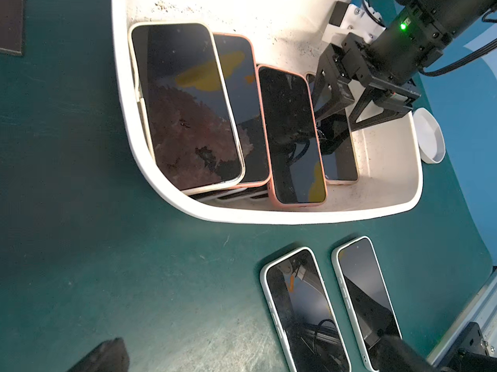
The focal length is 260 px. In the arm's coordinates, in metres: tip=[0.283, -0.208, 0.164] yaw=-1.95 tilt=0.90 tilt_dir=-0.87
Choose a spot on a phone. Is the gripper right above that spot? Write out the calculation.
Phone: at (291, 280)
Spot straight below the gripper: (161, 304)
Gap right in the image: about 0.131 m
Gap up in the image: about 0.018 m
Image right, in the arm's axes = (cos(yaw), sin(yaw)) = (cos(-1.95), sin(-1.95)) = (-0.370, -0.929)
Image up, in the arm's axes = (-sin(yaw), cos(yaw)) = (0.929, -0.370)
Move = gap right * image right + gap up * image up = 0.131 * (-0.370, -0.929) + 0.018 * (0.929, -0.370) = (-0.032, -0.128) m
Target = tip + move = (0.283, -0.208) + (-0.032, -0.128) = (0.251, -0.336) m
Distance to move = sqrt((-0.032)^2 + (-0.128)^2) = 0.132 m
Lined up (within 0.02 m)? 0.132 >= 0.02, so no
